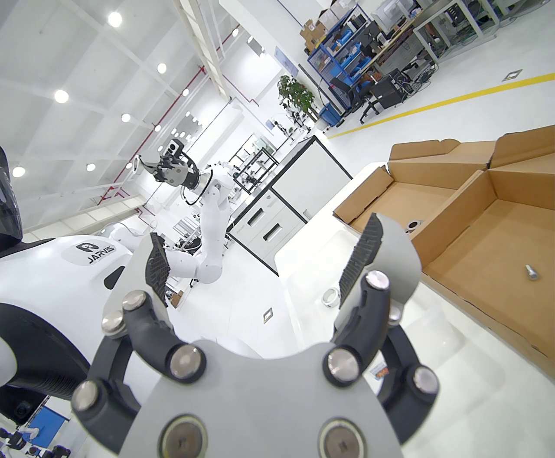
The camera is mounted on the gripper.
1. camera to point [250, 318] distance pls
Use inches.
89.9 in
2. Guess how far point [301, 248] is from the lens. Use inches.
32.4 in
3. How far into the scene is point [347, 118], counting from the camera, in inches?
177.5 in
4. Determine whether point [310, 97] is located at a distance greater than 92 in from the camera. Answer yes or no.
yes
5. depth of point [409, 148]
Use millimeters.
630 mm
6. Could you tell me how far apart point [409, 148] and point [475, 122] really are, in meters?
1.588 m
